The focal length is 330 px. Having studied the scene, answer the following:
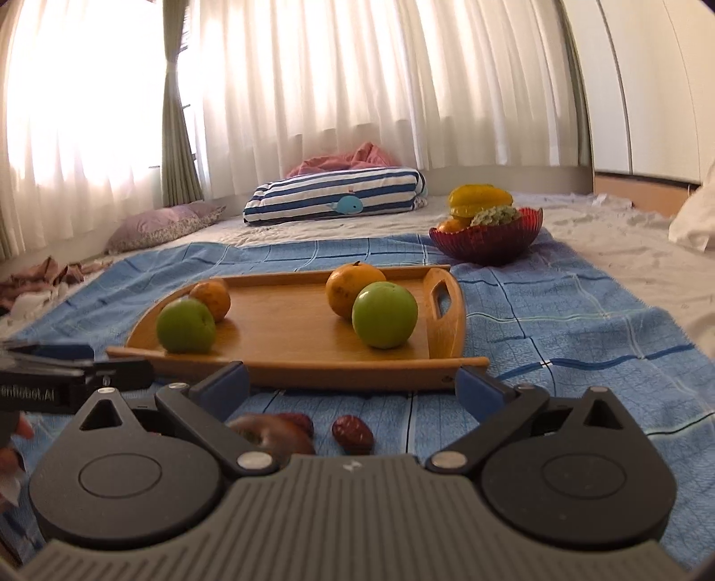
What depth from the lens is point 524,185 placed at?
1510mm

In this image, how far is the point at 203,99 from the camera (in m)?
1.63

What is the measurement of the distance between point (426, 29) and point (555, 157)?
0.95 m

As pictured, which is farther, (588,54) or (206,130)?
(206,130)

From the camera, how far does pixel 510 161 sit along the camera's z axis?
1477 millimetres

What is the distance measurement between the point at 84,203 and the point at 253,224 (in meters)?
0.86

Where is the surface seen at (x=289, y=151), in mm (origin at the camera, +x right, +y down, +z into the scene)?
(-346, -719, 1684)

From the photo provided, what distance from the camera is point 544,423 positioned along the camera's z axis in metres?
0.07

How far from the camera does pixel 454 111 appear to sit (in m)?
1.48

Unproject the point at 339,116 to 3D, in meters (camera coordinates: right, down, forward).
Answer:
(-0.073, -0.889, 1.611)

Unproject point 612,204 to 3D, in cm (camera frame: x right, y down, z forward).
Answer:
(96.0, -29.7, 93.5)

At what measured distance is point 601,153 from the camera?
43.85 inches

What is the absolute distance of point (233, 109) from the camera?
163.8 cm

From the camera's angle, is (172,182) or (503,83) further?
(172,182)

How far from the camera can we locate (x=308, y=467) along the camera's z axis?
0.181 ft

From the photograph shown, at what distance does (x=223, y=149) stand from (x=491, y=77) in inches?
60.44

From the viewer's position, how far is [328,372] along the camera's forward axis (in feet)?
0.80

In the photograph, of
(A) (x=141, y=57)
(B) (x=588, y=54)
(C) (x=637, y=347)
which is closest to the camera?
(C) (x=637, y=347)

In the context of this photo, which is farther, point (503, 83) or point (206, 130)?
point (206, 130)

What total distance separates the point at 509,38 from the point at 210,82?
5.607 feet

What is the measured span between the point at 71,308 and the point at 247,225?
0.93 meters

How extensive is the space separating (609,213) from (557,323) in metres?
0.81

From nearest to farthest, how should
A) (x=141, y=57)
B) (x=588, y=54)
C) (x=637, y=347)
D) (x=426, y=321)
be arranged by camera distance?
1. (x=637, y=347)
2. (x=426, y=321)
3. (x=588, y=54)
4. (x=141, y=57)
